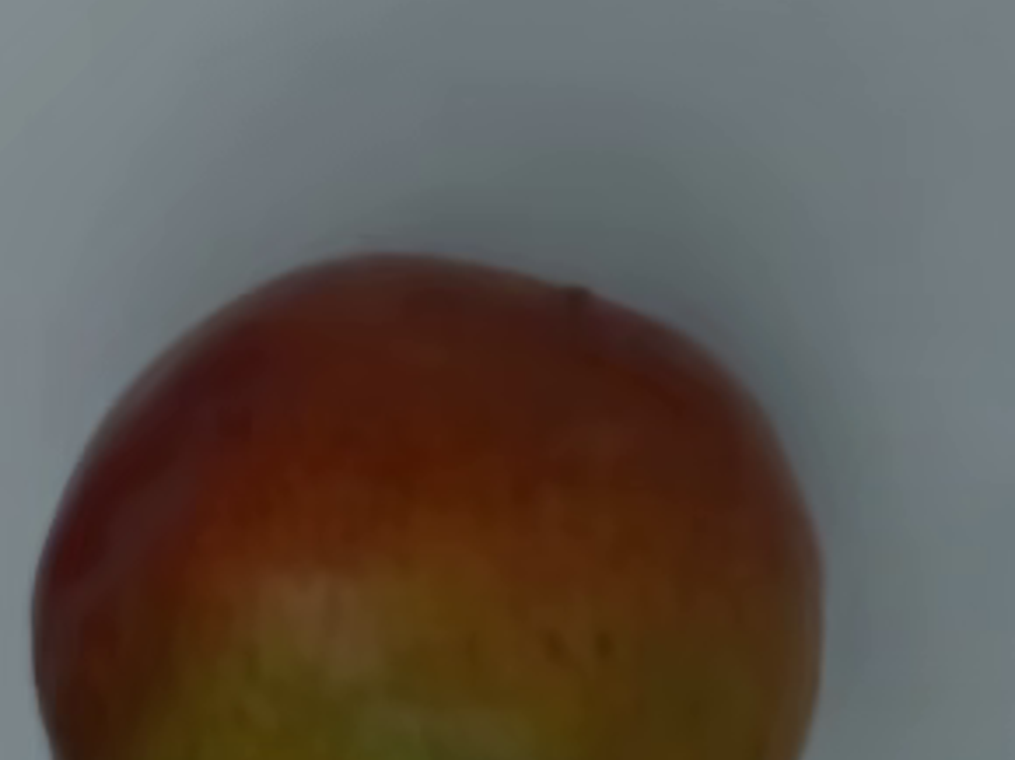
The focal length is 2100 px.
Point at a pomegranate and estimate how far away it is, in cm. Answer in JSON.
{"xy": [432, 653], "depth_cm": 17.8}
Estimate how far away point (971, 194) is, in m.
0.242
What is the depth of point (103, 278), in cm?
23.0
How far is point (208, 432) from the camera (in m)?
0.181
